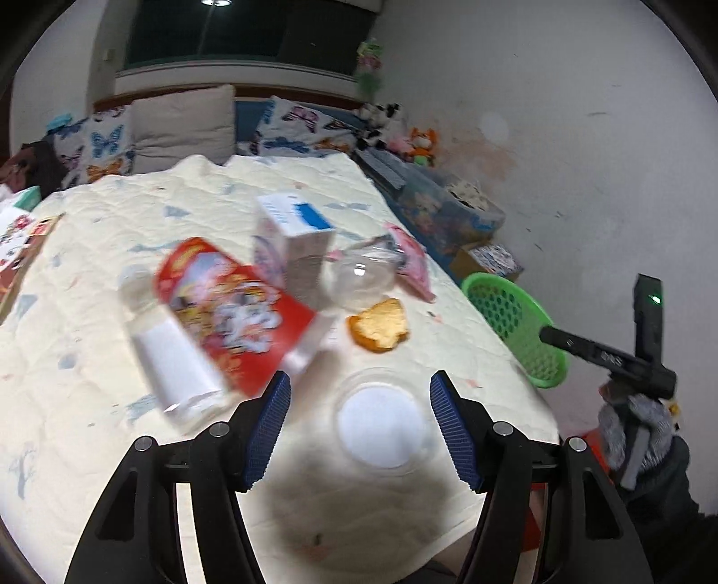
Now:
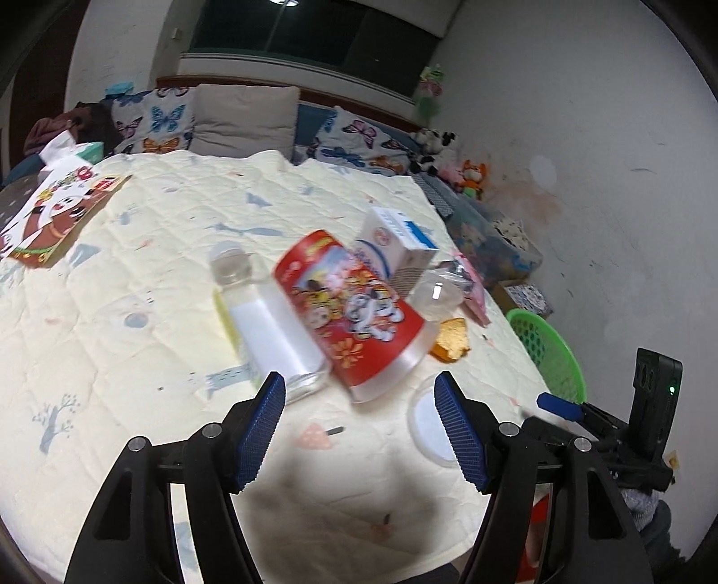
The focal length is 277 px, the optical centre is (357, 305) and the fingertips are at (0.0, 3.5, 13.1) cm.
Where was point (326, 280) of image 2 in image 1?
[193, 294]
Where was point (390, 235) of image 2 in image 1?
[272, 225]
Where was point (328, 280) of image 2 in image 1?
[195, 293]
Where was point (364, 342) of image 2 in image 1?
[240, 356]
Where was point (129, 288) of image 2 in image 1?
[62, 330]
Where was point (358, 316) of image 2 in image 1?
[228, 329]
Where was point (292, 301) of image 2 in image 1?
[179, 319]
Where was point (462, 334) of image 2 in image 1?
[398, 316]
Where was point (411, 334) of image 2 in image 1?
[294, 337]
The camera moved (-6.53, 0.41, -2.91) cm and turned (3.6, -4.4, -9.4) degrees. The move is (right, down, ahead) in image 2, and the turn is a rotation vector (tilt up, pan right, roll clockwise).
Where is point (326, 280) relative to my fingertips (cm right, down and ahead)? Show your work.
Same point in image 1: (193, 294)
Lens distortion: too large to triangulate
Depth by eye: about 18.1 cm
Right of the camera = (x - centre x) * depth / focal length = (326 - 357) * 18.1 / 277 = -2.0 cm
Down from the camera = (y - centre y) * depth / focal length = (280 - 305) * 18.1 / 277 = -1.6 cm
From the fingertips = (right, down, depth) - fingertips = (-2.0, -1.6, 18.1) - (0.0, 3.5, 13.1) = (-2.0, -5.1, 5.0) cm
Is that point where the fingertips would close? no
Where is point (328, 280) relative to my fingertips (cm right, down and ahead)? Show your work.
Same point in image 1: (195, 293)
Lens distortion: too large to triangulate
Depth by eye: about 18.1 cm
Right of the camera = (x - centre x) * depth / focal length = (328 - 357) * 18.1 / 277 = -1.9 cm
Down from the camera = (y - centre y) * depth / focal length = (280 - 305) * 18.1 / 277 = -1.6 cm
From the fingertips = (right, down, depth) - fingertips = (-1.9, -1.6, 18.1) - (0.0, 3.5, 13.1) = (-1.9, -5.1, 5.0) cm
Is that point where the fingertips would close? no
